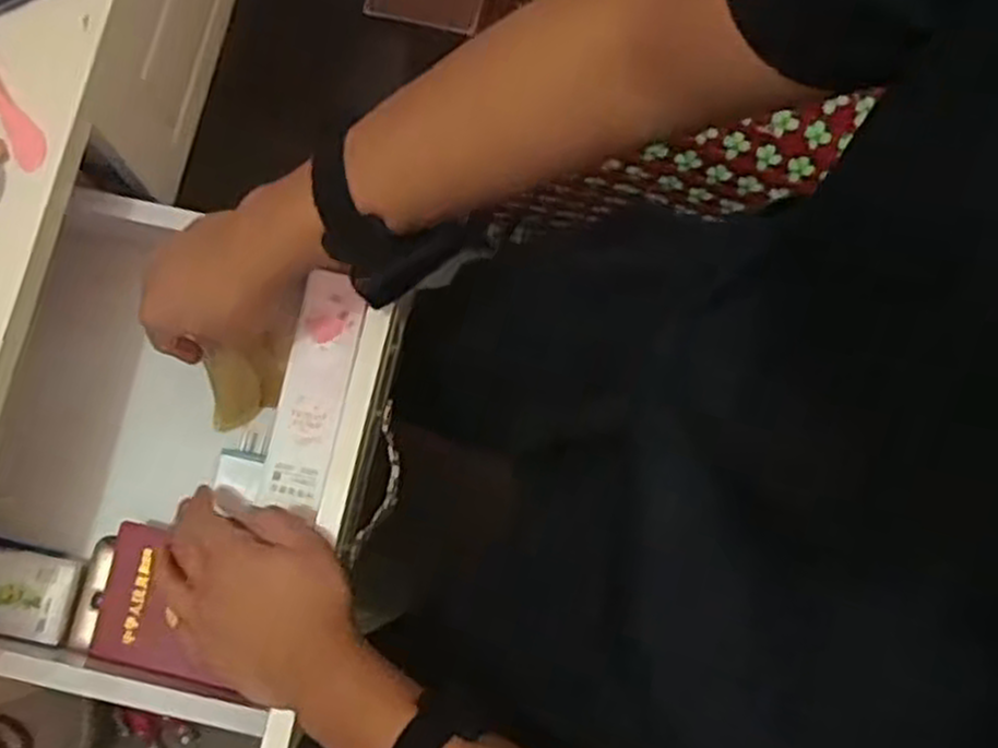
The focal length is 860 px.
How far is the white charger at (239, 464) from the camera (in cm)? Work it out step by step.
Edges: (249, 425), (249, 503)
Real size ~ 5.4 cm
Apparent size = 503 - 425 = 78 px
Depth = focal length * real size / apparent size = 860 * 5.4 / 78 = 59.5 cm
